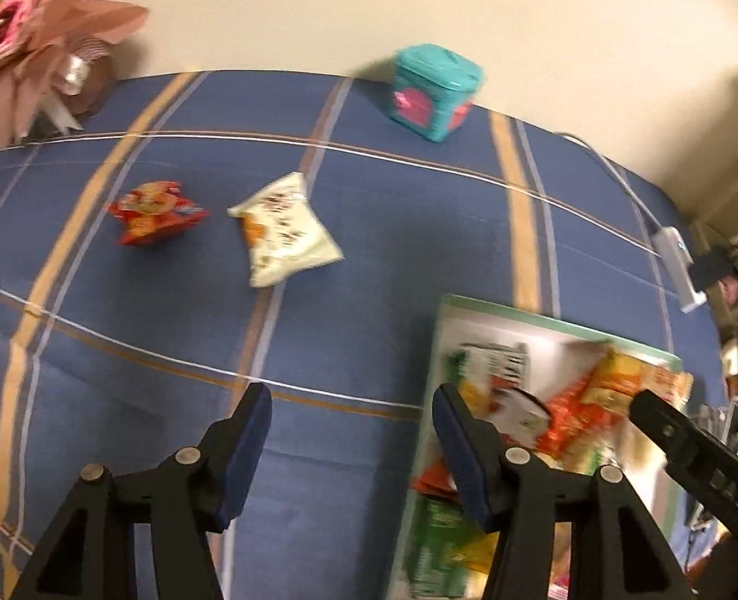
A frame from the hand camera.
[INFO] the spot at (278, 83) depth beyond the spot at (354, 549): 7 inches
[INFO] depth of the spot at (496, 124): 15 inches
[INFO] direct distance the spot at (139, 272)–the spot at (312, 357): 6 inches
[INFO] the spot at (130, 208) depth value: 8 inches
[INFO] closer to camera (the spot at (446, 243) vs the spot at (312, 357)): The spot at (312, 357)
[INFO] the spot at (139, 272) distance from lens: 9 inches
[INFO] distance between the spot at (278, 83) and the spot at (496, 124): 11 inches
